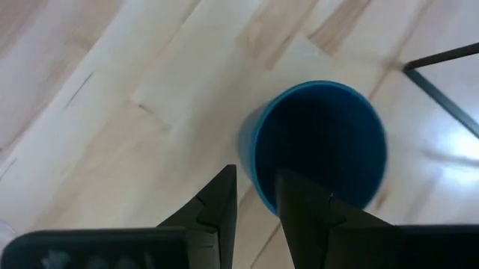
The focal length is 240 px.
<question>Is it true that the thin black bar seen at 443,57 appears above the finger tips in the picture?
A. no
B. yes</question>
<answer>B. yes</answer>
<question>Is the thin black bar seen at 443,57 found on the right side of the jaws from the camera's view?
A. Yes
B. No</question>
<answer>A. Yes</answer>
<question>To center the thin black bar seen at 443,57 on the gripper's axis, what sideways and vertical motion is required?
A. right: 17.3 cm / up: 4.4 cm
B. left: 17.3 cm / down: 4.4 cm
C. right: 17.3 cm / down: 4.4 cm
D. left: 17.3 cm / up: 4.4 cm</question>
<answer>A. right: 17.3 cm / up: 4.4 cm</answer>
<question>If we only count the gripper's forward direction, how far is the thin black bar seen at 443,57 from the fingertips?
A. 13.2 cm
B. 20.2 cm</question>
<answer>A. 13.2 cm</answer>
